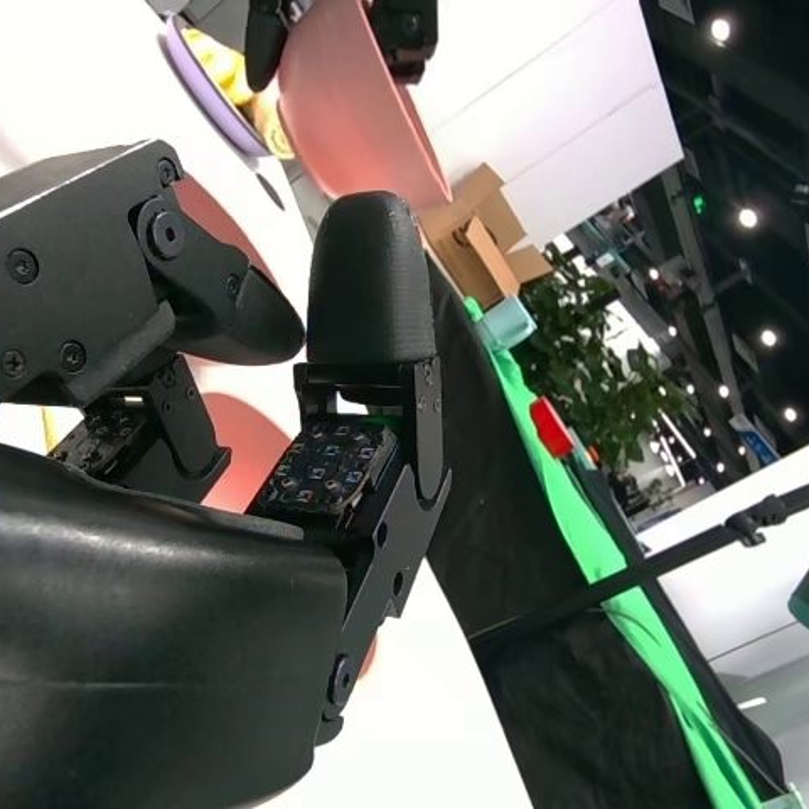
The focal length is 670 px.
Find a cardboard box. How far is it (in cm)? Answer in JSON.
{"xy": [474, 235], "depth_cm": 222.0}
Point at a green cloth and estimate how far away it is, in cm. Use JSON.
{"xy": [594, 546], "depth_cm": 94.3}
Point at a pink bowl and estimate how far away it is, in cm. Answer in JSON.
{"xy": [353, 127], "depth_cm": 32.1}
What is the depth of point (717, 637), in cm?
171.3
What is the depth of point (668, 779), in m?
0.723
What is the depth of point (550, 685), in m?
0.815
